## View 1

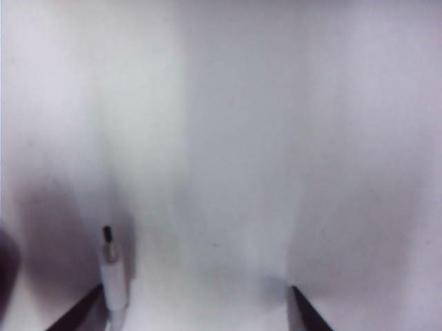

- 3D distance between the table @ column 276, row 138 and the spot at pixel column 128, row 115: 3.7 cm
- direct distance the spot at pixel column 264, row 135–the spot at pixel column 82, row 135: 4.6 cm
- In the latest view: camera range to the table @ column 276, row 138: 8.0 cm
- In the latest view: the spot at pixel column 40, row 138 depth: 7.9 cm
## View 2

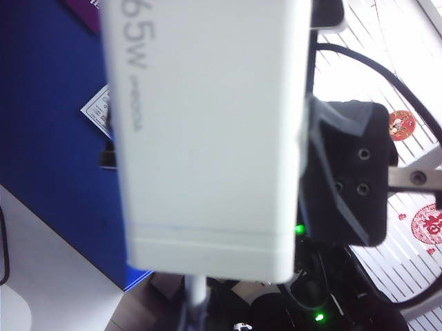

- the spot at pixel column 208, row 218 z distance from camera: 7.3 cm
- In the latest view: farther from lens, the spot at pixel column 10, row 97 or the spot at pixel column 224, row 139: the spot at pixel column 10, row 97
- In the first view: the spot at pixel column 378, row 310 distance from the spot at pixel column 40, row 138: 11.0 cm
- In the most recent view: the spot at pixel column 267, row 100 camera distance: 6.5 cm
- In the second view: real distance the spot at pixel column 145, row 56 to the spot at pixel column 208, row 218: 3.8 cm
